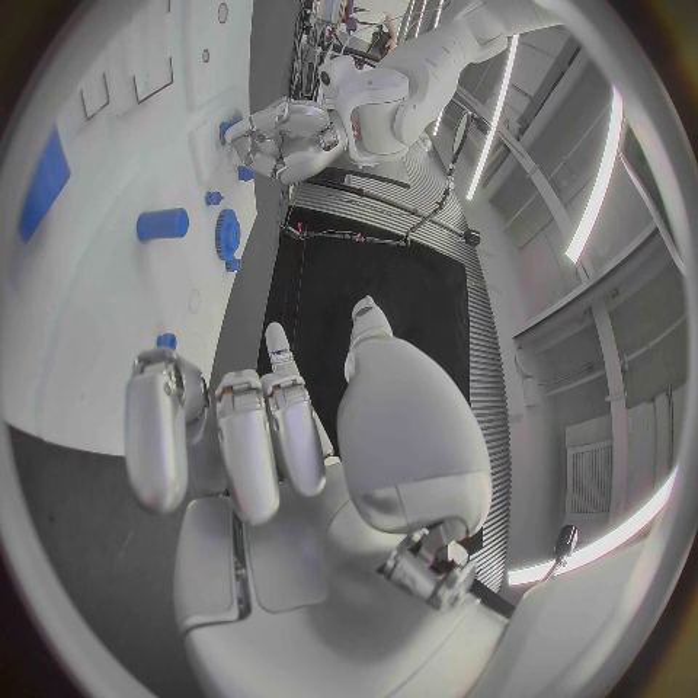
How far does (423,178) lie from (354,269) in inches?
76.44

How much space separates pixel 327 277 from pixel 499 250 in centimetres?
243.7

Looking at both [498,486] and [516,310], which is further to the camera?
[516,310]

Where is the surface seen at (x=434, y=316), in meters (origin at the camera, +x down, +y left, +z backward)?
(-0.166, -0.576, -1.148)

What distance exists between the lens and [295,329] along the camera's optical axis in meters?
0.904

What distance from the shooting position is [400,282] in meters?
1.126

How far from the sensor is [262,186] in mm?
372

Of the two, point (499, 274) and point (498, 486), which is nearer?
point (498, 486)

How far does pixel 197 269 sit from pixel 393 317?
38.77 inches

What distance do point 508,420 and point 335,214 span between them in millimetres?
1838

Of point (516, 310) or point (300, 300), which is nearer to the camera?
point (300, 300)

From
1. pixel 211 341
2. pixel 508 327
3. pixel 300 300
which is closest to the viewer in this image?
pixel 211 341

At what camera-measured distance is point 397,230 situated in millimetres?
1159

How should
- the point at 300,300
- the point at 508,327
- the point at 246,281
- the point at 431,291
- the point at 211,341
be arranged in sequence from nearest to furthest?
1. the point at 211,341
2. the point at 246,281
3. the point at 300,300
4. the point at 431,291
5. the point at 508,327

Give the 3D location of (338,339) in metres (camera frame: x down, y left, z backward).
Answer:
(-0.037, 0.022, -0.949)

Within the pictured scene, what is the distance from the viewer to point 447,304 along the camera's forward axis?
1.209m

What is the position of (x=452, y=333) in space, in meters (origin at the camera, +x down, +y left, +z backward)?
(-0.082, -0.730, -1.173)

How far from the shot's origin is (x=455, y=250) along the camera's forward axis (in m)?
1.472

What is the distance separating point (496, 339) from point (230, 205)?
6.383 ft

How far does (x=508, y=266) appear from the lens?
1896mm

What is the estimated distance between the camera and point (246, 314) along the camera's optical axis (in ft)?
1.367

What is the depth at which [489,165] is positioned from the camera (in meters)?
2.208

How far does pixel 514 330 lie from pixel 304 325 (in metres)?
2.084
